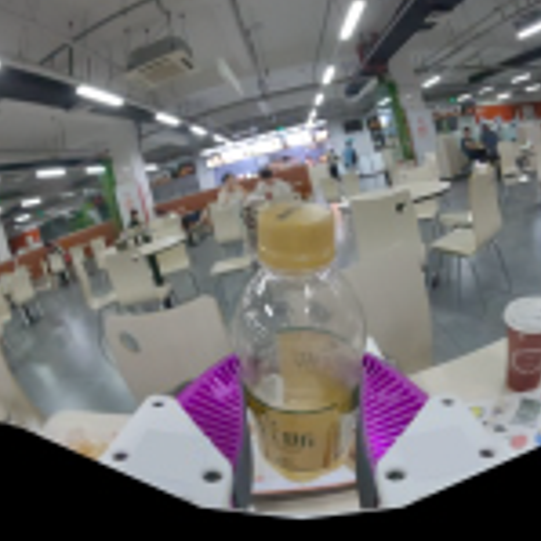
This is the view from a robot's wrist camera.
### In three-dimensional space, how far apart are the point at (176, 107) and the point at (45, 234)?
15.2 ft

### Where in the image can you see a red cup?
(531, 346)

